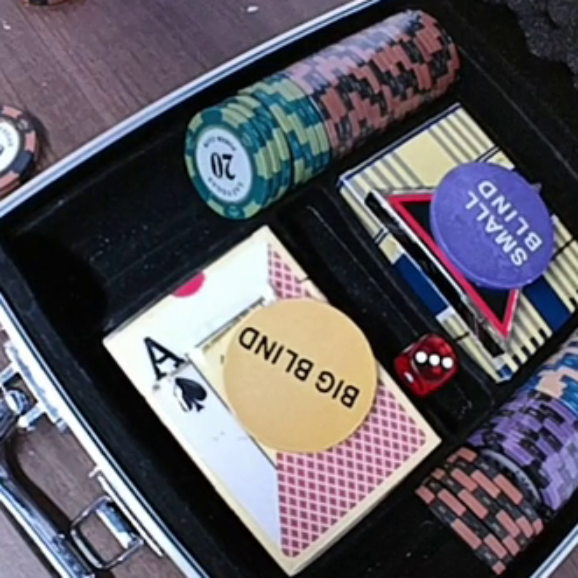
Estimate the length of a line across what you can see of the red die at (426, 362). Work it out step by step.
Real size: about 1.7 cm
Edges: (412, 344), (442, 384)
Size in pixels = sqrt((442 - 412)^2 + (384 - 344)^2) = 50 px
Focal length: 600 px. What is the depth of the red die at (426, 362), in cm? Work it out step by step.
Depth = focal length * real size / size in pixels = 600 * 1.7 / 50 = 20.4 cm
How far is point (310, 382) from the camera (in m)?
0.176
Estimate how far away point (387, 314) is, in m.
0.213
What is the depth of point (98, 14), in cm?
23.1
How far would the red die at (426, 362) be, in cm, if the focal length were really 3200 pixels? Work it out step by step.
Depth = focal length * real size / size in pixels = 3200 * 1.7 / 50 = 108.8 cm
